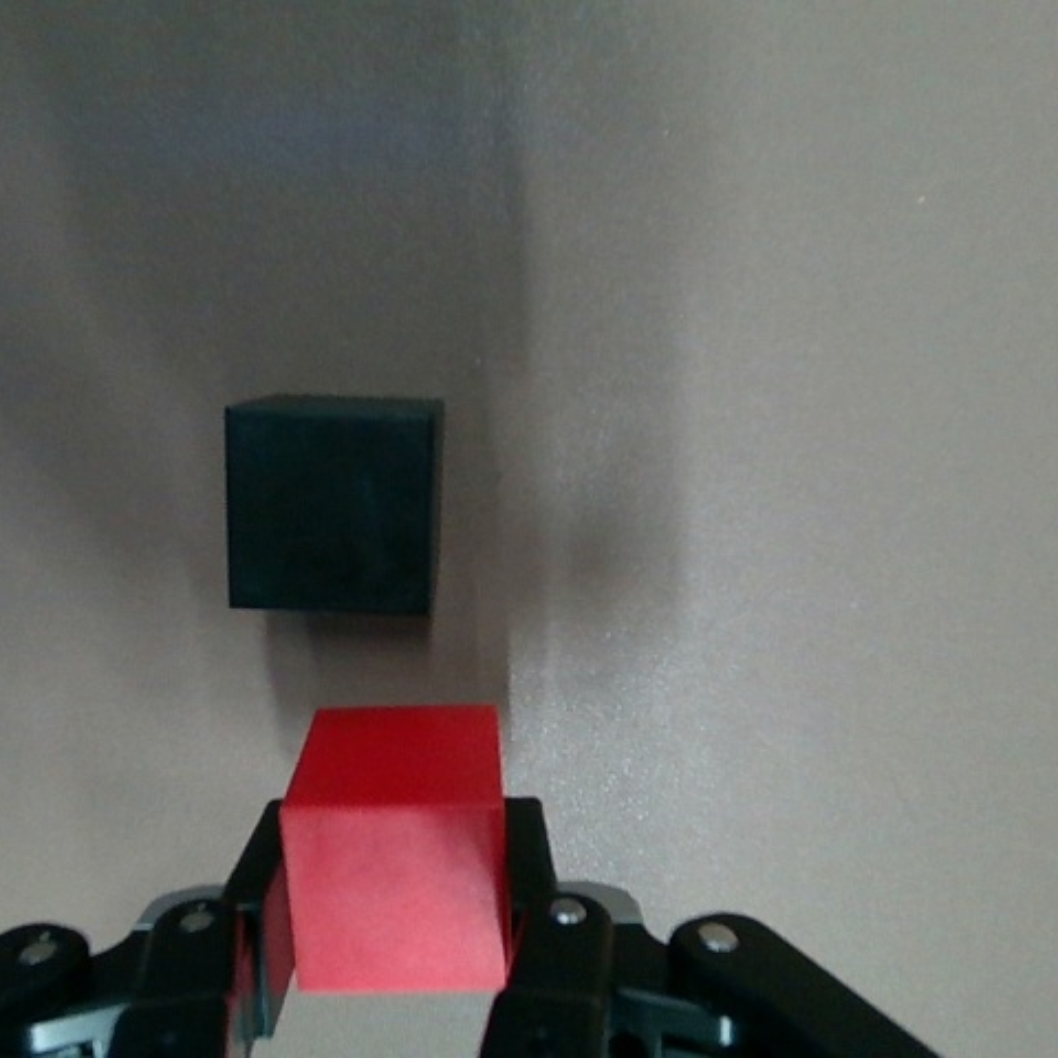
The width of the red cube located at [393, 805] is 3.2 centimetres.
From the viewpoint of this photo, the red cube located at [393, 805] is 12.4 centimetres away.
